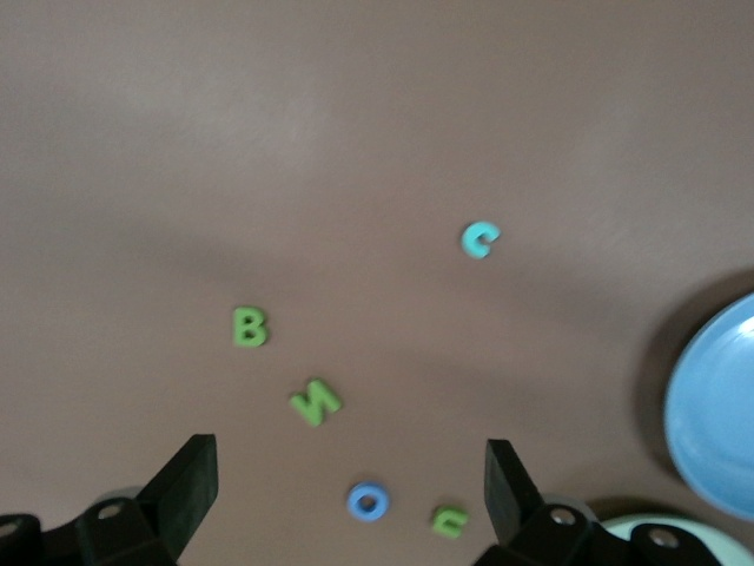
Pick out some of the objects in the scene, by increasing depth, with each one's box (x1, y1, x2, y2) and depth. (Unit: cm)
- blue letter C: [461, 222, 501, 259]; 34.5 cm
- blue plate: [664, 294, 754, 520]; 36.2 cm
- green letter: [233, 307, 267, 348]; 36.4 cm
- green letter N: [290, 379, 342, 427]; 37.1 cm
- blue letter O: [348, 482, 390, 522]; 39.6 cm
- green letter: [432, 507, 469, 539]; 39.6 cm

